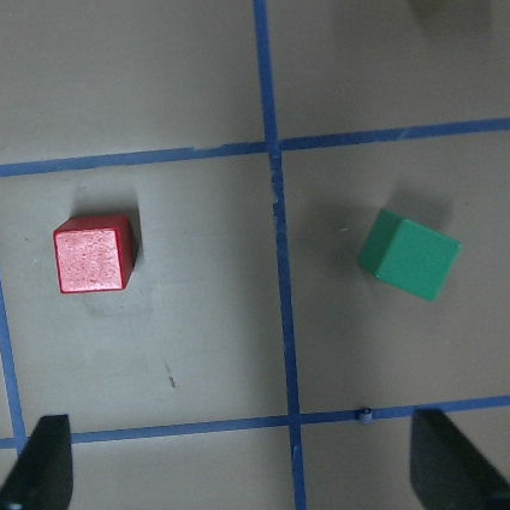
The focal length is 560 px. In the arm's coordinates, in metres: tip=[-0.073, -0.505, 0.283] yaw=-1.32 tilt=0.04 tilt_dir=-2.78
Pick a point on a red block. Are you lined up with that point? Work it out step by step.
Red block: at (95, 245)
Going straight down, the gripper lands at: (209, 237)
Error right in the picture ≈ -0.084 m
Error up in the picture ≈ 0.005 m
Picture right, in the arm's axes = (cos(yaw), sin(yaw)) = (cos(-1.32), sin(-1.32)) = (0.248, -0.969)
Picture up, in the arm's axes = (-sin(yaw), cos(yaw)) = (0.969, 0.248)
Move = error right · picture right + error up · picture up = -0.084 · (0.248, -0.969) + 0.005 · (0.969, 0.248) = (-0.016, 0.083) m
New position = tip + move = (-0.073, -0.505) + (-0.016, 0.083) = (-0.089, -0.422) m
Distance to move = √((-0.016)² + 0.083²) = 0.085 m
Lined up (within 0.02 m)? 0.085 ≥ 0.02, so no
